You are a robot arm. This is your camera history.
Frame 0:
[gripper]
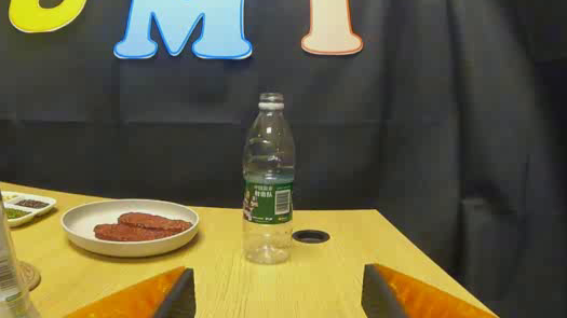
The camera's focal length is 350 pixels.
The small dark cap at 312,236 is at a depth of 55cm.
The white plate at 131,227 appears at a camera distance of 48cm.
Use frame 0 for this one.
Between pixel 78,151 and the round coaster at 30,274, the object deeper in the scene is pixel 78,151.
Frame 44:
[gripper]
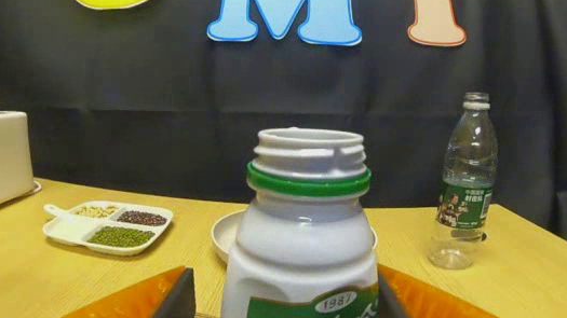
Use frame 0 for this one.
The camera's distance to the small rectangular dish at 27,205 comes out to 51cm.
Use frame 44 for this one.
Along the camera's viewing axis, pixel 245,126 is 72cm out.
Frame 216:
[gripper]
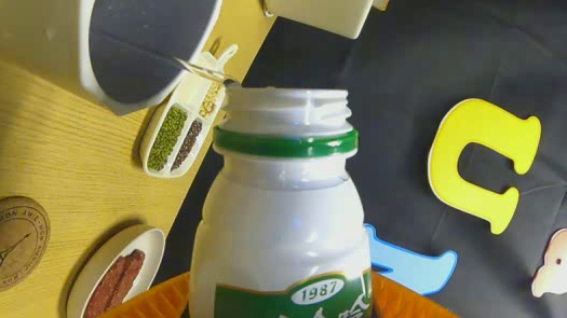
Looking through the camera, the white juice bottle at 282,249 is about 8cm away.
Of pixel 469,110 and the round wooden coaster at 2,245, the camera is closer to the round wooden coaster at 2,245.
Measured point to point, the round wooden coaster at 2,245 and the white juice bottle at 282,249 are 21cm apart.
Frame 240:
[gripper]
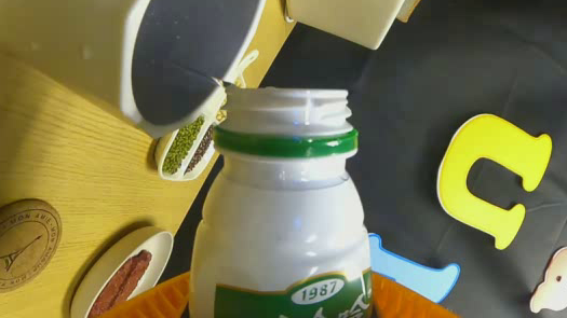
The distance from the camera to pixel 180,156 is 36cm.
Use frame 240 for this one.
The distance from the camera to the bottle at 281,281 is 8cm.
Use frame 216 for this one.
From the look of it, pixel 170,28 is 12cm from the camera.
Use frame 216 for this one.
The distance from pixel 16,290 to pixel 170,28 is 25cm.
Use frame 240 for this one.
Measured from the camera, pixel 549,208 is 67cm away.
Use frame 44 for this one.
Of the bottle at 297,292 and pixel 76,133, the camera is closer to the bottle at 297,292.
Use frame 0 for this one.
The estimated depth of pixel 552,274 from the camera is 70cm.
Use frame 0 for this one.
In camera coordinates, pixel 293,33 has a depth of 80cm.
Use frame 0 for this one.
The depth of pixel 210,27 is 76cm.
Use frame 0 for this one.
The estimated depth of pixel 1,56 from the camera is 68cm.
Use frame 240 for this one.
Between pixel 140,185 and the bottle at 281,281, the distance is 30cm.
